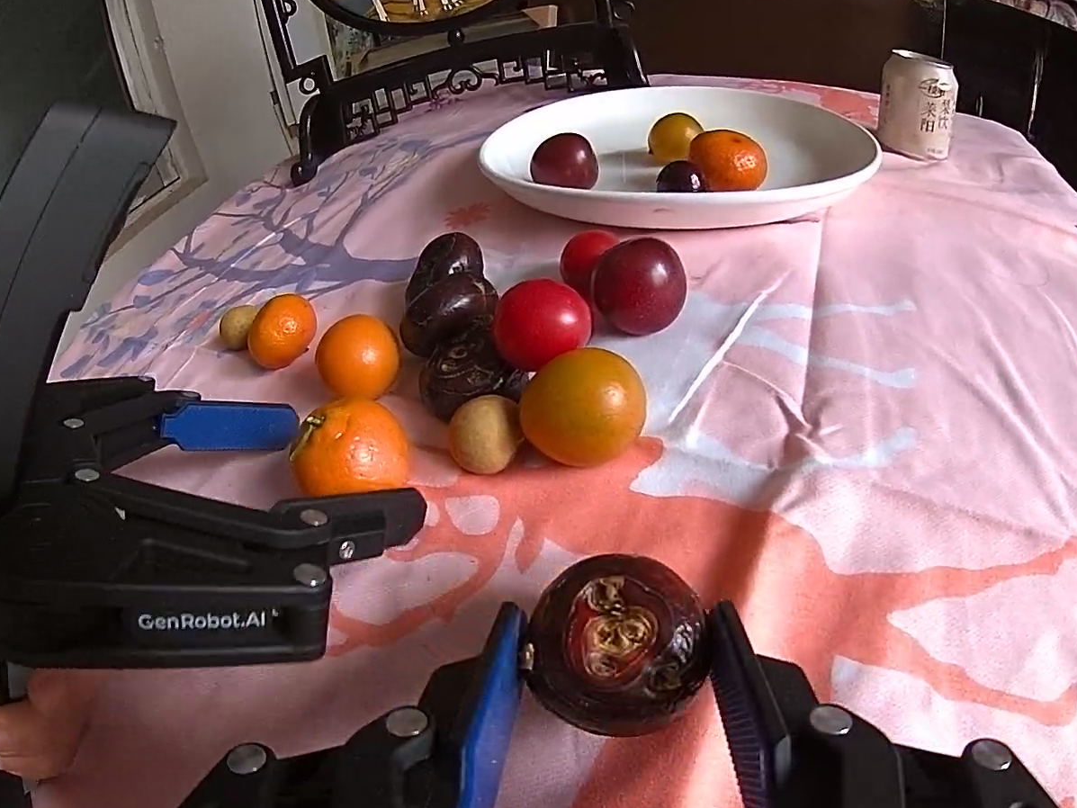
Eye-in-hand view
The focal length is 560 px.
If the dark chestnut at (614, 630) stays put and the tangerine at (349, 447) is nudged so they separate, which way is the tangerine at (349, 447) nudged, right or left, as the camera sees it?
Left

To crop the dark chestnut out of the photo while keeping the tangerine at (349, 447), which edge should you trim from: bottom or top?
Bottom

If a finger tracing straight across the picture must touch the tangerine at (349, 447) before the dark chestnut, does it start from the right or left?
Left

